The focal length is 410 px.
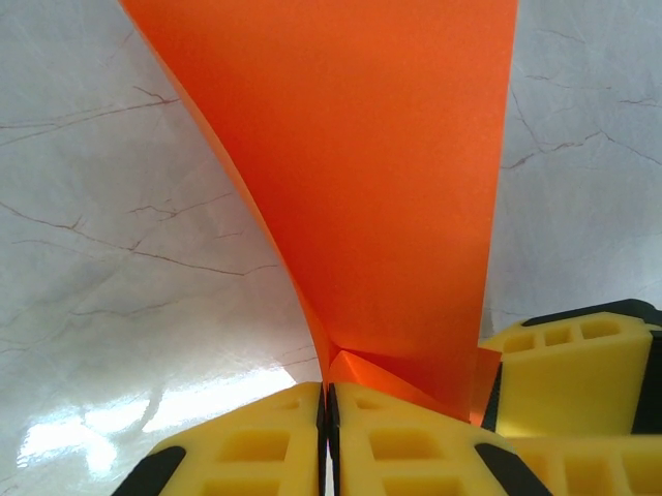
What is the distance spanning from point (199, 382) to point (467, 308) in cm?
9.6

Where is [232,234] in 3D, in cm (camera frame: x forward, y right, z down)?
(11.6, -2.7, -0.4)

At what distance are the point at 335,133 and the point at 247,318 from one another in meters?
0.061

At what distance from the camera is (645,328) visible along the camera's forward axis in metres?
0.115

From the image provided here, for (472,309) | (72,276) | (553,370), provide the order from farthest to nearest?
(472,309), (553,370), (72,276)

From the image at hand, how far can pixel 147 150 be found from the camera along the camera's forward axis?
0.105 metres

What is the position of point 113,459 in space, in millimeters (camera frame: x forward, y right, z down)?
(113, -60, 59)

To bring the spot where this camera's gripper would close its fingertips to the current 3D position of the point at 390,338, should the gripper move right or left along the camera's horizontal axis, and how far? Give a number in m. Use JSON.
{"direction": "right", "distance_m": 0.021}

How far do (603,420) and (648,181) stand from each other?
0.123 metres

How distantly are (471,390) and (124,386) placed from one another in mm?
107

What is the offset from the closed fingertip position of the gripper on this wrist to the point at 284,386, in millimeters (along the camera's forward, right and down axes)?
(37, -14, 9)

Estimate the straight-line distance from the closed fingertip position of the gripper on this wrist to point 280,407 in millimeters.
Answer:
20

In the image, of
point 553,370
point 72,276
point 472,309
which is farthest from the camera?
point 472,309

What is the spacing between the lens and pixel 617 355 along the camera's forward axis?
4.54 inches

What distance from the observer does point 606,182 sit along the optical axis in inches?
6.86

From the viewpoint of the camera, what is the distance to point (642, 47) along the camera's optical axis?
0.170 metres

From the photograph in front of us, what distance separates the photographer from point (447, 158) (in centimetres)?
13.6

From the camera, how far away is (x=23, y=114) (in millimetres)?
94

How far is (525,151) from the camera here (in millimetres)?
154

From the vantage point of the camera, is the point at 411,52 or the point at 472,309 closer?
the point at 411,52

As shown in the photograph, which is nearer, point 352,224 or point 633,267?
point 352,224

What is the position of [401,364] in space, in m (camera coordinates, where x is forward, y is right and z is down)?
(0.141, 0.027, 0.040)

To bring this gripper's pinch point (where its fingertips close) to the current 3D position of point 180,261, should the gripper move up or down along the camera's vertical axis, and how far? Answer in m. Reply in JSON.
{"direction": "up", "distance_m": 0.032}

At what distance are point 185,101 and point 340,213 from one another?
53mm

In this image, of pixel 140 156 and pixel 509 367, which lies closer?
pixel 140 156

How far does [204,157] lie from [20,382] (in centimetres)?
7.4

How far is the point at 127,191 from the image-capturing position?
0.104 metres
